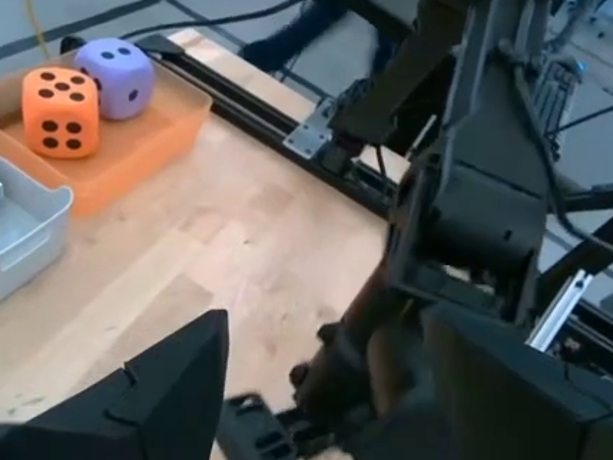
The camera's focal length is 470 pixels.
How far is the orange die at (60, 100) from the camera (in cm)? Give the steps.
True size ≈ 10.8 cm
Edge pixels: (60, 68), (60, 158)
Size in pixels = 158 - 68 = 90 px
Distance from the camera = focal length * true size / size in pixels = 470 * 10.8 / 90 = 56.4 cm
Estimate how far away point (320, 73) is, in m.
2.637
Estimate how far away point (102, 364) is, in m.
0.438
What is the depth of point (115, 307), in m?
0.479
